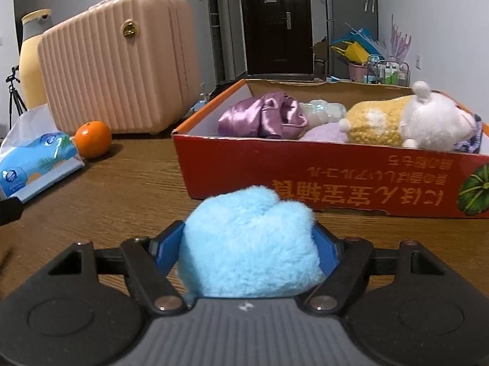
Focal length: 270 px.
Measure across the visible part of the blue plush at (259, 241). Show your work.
True size ≈ 6.5 cm
Edges: (180, 243), (314, 241)
Apparent size = √((314 - 180)² + (243 - 241)²) = 134 px
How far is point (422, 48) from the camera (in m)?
1.25
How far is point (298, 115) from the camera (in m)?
0.31
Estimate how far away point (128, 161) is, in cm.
34.8
